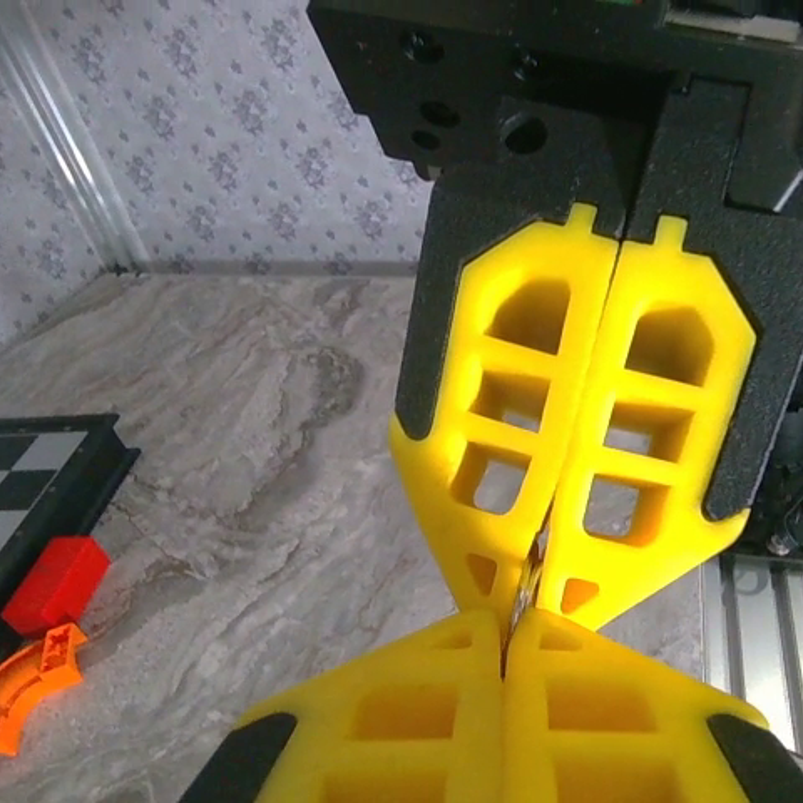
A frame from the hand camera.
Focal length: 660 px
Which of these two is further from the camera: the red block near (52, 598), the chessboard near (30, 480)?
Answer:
The chessboard, by depth.
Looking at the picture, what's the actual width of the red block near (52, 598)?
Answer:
Something like 4.1 cm.
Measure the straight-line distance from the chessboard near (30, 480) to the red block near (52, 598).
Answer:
Roughly 11.0 cm.
